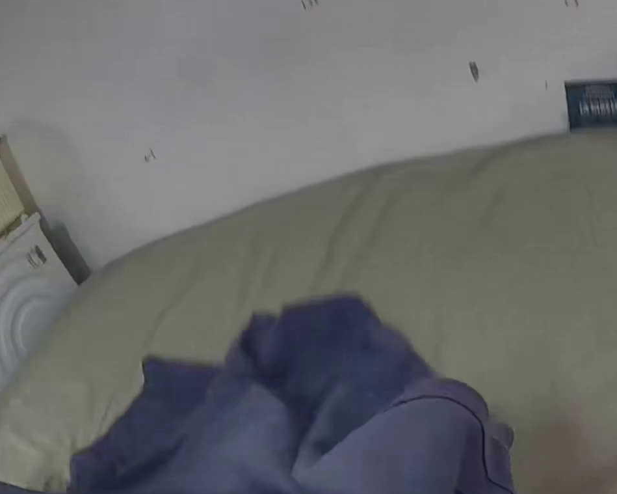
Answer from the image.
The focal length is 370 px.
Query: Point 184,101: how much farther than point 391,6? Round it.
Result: Approx. 0.26m.
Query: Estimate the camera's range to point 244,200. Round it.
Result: Approx. 1.16m.
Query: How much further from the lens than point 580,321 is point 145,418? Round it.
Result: Approx. 0.11m.
